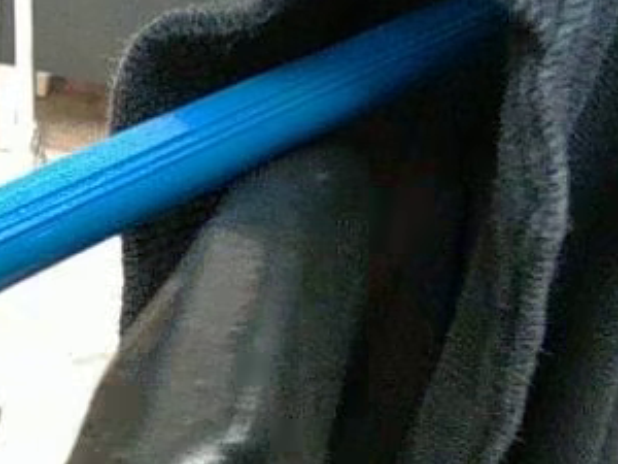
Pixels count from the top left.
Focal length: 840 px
Guess how far the surface at (429,34) is from the lens. (in inches) -> 3.5 in.
Any idea how far the surface at (316,203) is from the surface at (429,34)? (in inches) -> 1.0 in.
Which one's nearer, the surface at (614,291) or the surface at (544,116)? -> The surface at (544,116).
